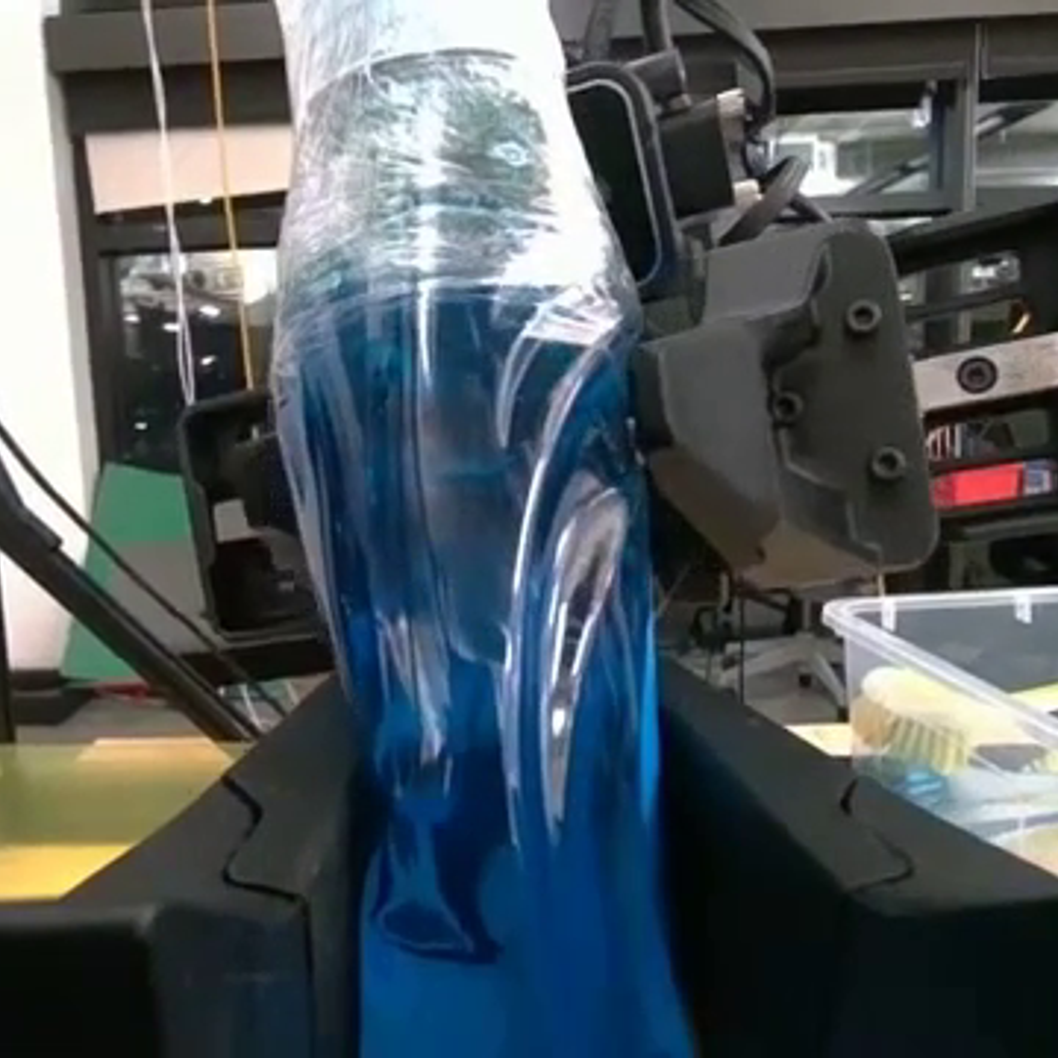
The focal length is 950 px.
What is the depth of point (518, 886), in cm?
7.5
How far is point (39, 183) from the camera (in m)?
2.828
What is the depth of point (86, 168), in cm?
293.2
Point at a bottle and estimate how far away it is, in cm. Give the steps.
Pixel: (454, 298)
Endpoints: (305, 540), (645, 517)
Size in pixels = sqrt((645 - 305)^2 + (540 - 517)^2) = 341 px
Actual size: about 3.0 cm
Depth = focal length * actual size / size in pixels = 950 * 3.0 / 341 = 8.4 cm
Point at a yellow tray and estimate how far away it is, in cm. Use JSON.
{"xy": [30, 812], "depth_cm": 61.0}
